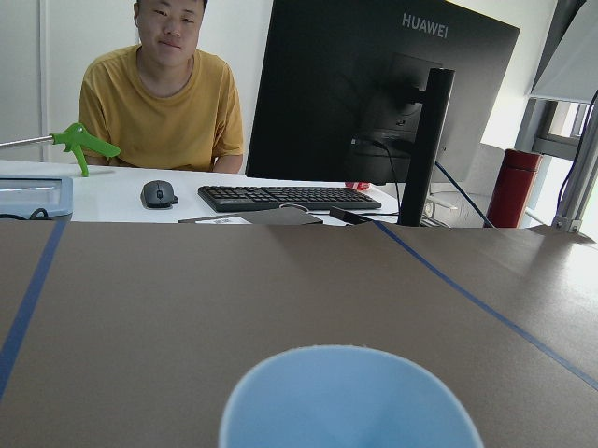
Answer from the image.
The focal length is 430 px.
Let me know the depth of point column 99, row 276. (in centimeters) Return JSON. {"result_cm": 38.0}
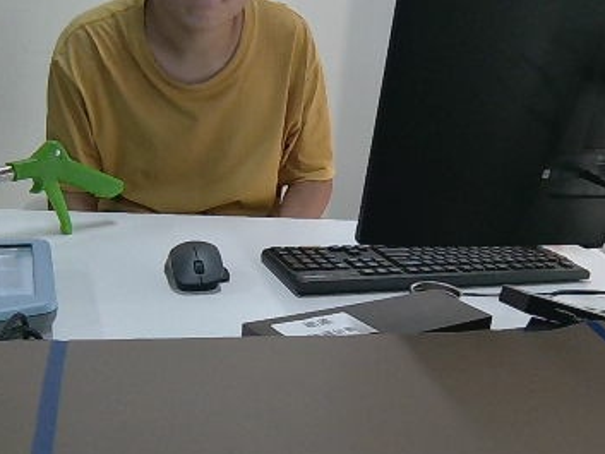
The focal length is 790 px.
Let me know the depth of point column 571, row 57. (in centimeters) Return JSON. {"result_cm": 68.1}
